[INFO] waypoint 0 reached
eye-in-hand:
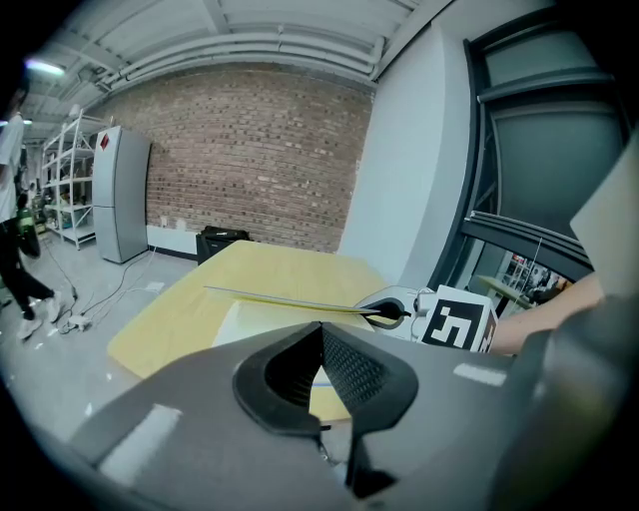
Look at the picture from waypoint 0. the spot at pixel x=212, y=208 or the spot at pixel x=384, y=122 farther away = the spot at pixel x=212, y=208
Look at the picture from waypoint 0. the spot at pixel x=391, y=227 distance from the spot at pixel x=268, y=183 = 5.85 metres
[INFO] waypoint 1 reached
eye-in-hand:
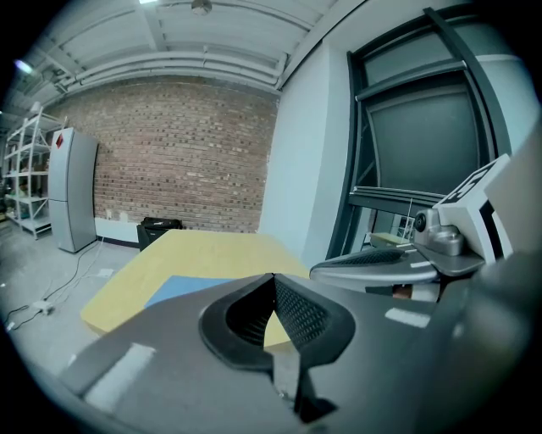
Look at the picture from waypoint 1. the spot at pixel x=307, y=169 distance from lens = 4.11 metres
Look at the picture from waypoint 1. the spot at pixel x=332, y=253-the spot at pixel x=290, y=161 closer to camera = the spot at pixel x=332, y=253
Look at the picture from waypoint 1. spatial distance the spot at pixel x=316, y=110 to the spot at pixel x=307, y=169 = 2.29 metres
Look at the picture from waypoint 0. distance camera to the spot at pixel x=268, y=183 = 6.57 metres
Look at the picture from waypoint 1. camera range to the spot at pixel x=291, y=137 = 5.29 metres
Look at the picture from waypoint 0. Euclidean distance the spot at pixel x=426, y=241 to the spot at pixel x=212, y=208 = 9.01 metres
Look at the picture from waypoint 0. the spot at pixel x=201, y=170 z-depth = 5.79 metres
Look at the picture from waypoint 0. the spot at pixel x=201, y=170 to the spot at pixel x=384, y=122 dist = 8.79 metres
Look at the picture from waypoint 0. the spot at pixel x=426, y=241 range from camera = 3.20 metres
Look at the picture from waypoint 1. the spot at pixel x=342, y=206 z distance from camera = 3.86 metres
